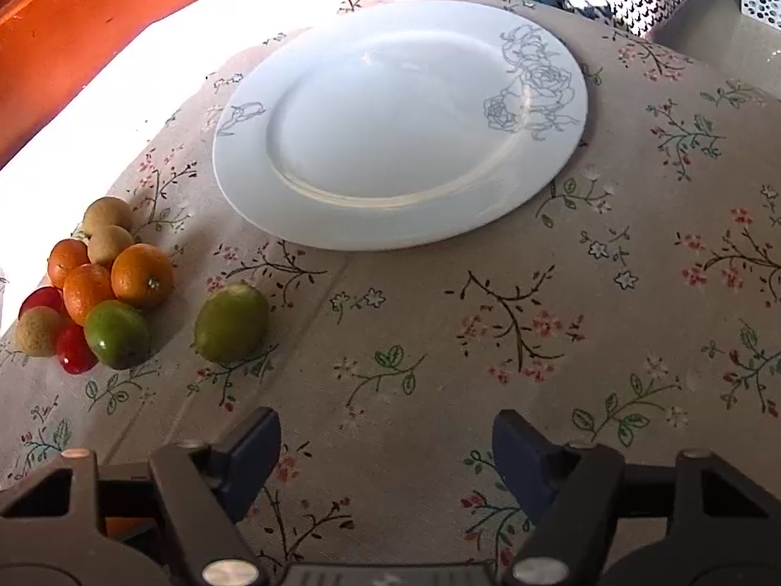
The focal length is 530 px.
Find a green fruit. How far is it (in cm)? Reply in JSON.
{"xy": [233, 319], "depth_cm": 20.4}
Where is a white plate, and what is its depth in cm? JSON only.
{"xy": [401, 124], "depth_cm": 26.7}
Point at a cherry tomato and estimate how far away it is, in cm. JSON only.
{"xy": [71, 348], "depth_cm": 22.2}
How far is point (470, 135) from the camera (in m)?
0.253
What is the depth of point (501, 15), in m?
0.287
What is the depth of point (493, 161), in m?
0.238
